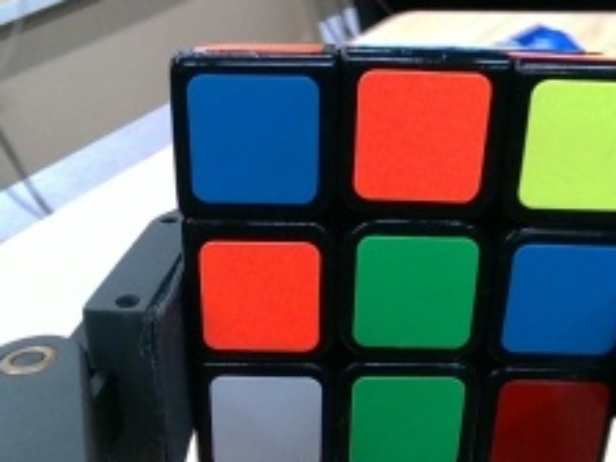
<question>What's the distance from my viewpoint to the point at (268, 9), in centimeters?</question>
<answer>Around 186.6 cm</answer>
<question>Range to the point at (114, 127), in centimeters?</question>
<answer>Around 163.4 cm</answer>
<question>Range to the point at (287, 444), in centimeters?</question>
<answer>Around 9.0 cm</answer>
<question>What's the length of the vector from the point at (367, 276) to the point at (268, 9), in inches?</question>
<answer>Around 75.5 in</answer>
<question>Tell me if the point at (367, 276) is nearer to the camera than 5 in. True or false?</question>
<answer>True</answer>
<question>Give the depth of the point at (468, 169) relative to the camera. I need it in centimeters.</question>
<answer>Around 7.8 cm</answer>
